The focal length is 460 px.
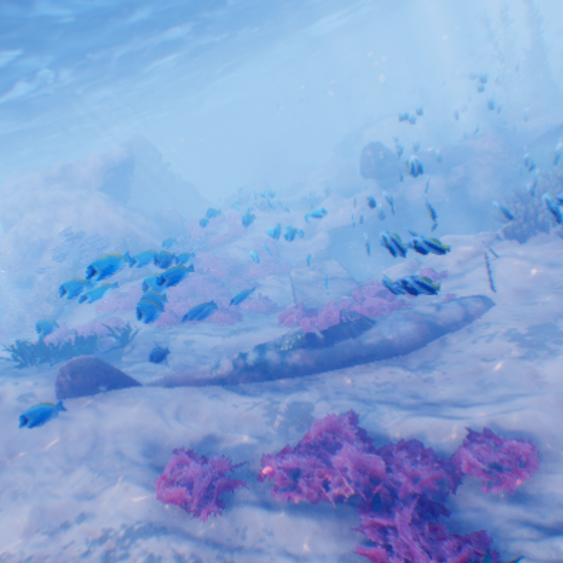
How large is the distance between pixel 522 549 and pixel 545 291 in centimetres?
724

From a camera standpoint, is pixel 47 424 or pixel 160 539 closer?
pixel 160 539

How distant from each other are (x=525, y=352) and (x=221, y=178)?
61502 mm

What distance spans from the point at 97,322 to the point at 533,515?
13755 millimetres

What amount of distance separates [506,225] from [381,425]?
358 inches

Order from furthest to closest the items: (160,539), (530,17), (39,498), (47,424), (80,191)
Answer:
(530,17) → (80,191) → (47,424) → (39,498) → (160,539)

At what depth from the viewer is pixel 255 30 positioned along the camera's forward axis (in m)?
32.4

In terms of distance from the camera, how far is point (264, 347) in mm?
10922

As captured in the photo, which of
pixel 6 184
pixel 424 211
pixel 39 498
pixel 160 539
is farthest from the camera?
pixel 6 184

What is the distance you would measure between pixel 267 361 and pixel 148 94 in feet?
112

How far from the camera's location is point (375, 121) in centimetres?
4361

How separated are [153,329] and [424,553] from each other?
11.1 metres

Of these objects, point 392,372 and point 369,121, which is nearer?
point 392,372

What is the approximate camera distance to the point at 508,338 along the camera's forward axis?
10273 mm

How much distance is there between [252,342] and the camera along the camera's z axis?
12952 mm

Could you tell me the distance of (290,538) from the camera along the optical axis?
6.63 meters

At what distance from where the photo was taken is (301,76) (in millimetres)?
75693

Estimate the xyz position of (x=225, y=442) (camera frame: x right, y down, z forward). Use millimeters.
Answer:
(-1105, 3081, 8560)

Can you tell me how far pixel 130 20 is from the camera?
794 inches

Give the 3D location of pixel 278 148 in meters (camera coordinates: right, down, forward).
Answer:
(-0.71, -15.29, 53.63)

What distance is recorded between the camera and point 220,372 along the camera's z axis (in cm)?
1048

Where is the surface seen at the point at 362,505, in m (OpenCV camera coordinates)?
(1.10, 3.19, 6.63)

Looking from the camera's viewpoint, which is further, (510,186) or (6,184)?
(6,184)
